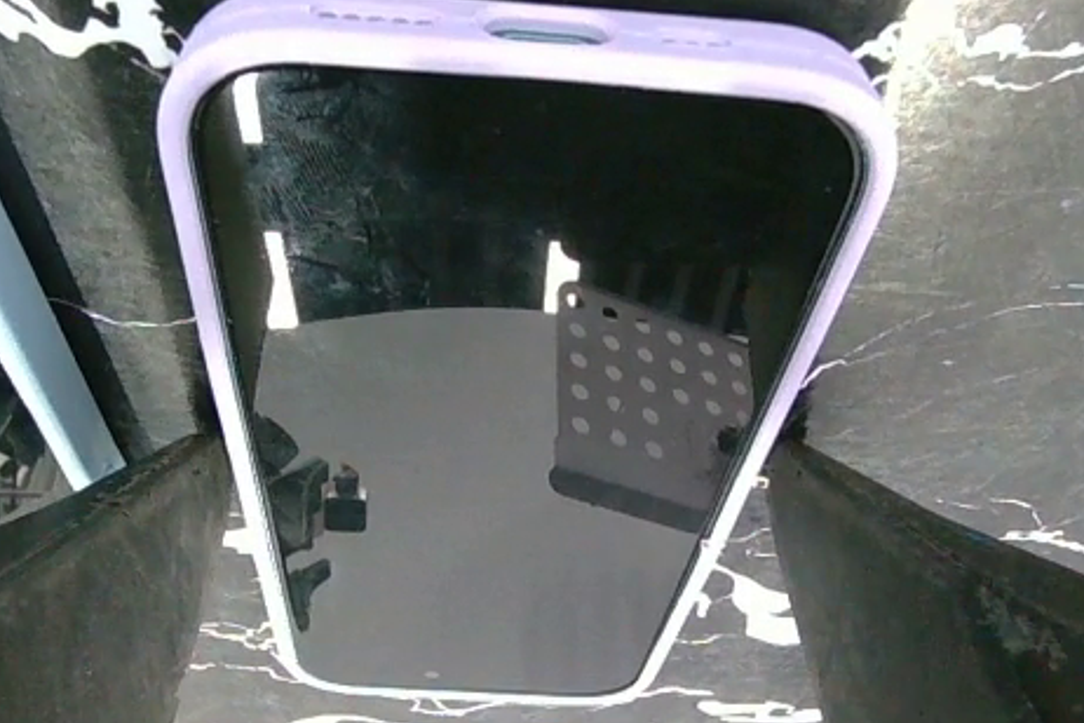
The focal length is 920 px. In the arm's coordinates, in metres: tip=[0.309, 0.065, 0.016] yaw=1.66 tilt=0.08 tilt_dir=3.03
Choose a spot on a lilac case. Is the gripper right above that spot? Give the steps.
Lilac case: pixel (261, 26)
Spot straight below the gripper: (496, 462)
Offset right in the image ≈ -0.021 m
Offset up in the image ≈ 0.080 m
Image right, in the arm's axes = (cos(yaw), sin(yaw)) = (cos(1.66), sin(1.66)) = (-0.089, 0.996)
Image up, in the arm's axes = (-sin(yaw), cos(yaw)) = (-0.996, -0.089)
Move = offset right · image right + offset up · image up = -0.021 · (-0.089, 0.996) + 0.080 · (-0.996, -0.089) = (-0.078, -0.028) m
Goal = tip + move = (0.309, 0.065) + (-0.078, -0.028) = (0.231, 0.037) m
Length of the move = √((-0.078)² + (-0.028)²) = 0.083 m
Lined up (within 0.02 m)? 0.083 ≥ 0.02, so no
